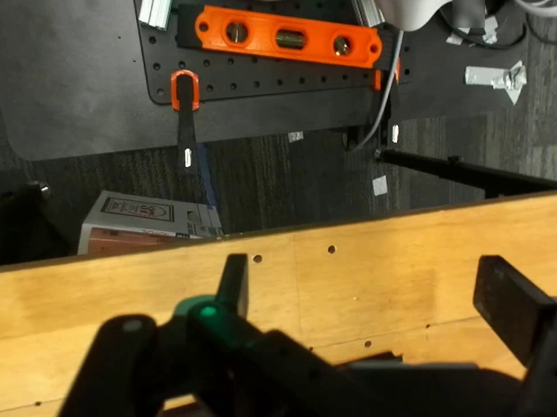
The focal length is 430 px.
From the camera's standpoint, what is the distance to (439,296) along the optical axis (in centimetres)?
49.7

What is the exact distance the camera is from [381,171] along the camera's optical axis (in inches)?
53.75

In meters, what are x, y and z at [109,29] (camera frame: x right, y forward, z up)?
(-0.166, 0.422, 0.176)

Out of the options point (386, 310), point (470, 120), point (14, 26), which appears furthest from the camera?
point (470, 120)

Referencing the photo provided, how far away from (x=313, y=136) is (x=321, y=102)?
79.7 centimetres

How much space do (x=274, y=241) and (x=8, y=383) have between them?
295mm

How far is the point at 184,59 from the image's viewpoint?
0.443m

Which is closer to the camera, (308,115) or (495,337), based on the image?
(308,115)

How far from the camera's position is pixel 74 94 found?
17.16 inches

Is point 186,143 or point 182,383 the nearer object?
point 182,383

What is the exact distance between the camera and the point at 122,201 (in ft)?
3.810

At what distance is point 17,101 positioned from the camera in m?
0.426

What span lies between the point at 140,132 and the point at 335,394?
43.3cm

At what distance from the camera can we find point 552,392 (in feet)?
0.254

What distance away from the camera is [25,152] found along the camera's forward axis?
0.443 m

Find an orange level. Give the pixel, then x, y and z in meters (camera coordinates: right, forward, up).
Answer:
(289, 37), at (0.012, 0.450, 0.180)

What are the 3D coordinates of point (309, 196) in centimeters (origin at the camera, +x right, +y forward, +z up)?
(9.8, 133.6, 3.7)

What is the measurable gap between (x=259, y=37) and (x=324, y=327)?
1.053ft
